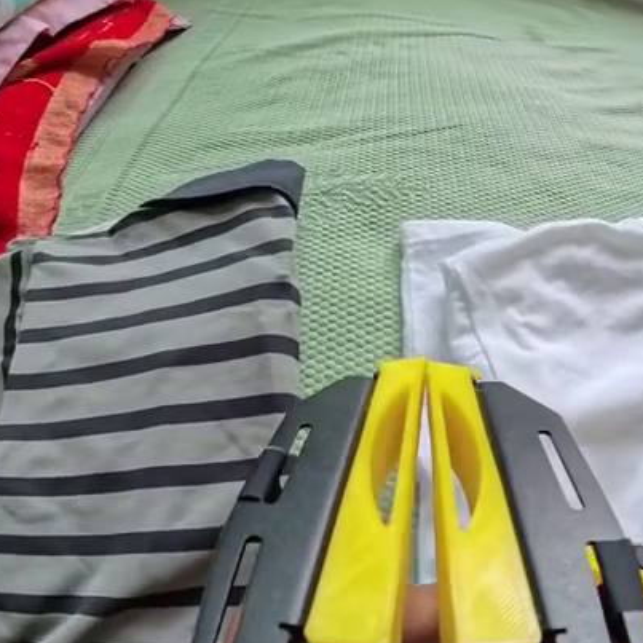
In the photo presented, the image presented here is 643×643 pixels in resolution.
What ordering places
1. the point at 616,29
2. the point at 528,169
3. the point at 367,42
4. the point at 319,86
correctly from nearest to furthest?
1. the point at 528,169
2. the point at 319,86
3. the point at 367,42
4. the point at 616,29

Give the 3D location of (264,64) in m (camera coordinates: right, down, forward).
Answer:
(-0.098, -0.375, 0.616)

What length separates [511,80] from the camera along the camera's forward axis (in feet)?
1.81

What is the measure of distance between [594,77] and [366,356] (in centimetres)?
65.0

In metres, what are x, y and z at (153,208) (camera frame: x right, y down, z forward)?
(-0.137, -0.093, 0.355)

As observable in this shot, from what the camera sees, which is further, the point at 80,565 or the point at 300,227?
the point at 300,227

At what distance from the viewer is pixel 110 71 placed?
0.58m

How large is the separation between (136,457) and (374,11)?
0.84m

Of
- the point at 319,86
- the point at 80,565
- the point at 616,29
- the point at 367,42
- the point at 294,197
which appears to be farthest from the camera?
the point at 616,29

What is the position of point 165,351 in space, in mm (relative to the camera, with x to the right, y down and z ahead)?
(-99, 17, 279)

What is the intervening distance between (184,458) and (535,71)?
69.3cm

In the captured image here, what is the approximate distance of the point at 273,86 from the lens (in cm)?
56.7

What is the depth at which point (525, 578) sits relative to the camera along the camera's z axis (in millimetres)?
60

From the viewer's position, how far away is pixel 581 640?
48 mm

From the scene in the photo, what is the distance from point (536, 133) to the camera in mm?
459

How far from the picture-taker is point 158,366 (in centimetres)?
27.4

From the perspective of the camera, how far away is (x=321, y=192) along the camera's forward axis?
40.6 cm

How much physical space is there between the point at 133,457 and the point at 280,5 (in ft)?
2.95

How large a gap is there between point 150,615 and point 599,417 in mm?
314

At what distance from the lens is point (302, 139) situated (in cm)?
47.2

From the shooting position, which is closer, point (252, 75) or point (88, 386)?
point (88, 386)

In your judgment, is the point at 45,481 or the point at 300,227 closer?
the point at 45,481
